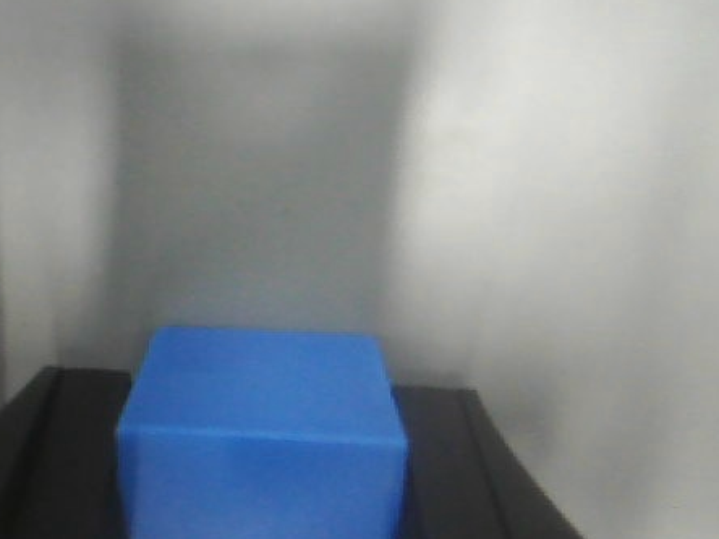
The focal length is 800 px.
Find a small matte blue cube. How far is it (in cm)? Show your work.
Location: (264, 442)
Edge pixels: (122, 494), (398, 507)
Size in the image = √((398 − 122)² + (507 − 494)²) = 276 px
True size ≈ 3.4 cm
Distance = focal length × true size / size in the image = 800 × 3.4 / 276 = 9.9 cm
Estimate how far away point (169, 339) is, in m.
0.126
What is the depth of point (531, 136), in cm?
11.9
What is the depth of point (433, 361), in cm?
12.9
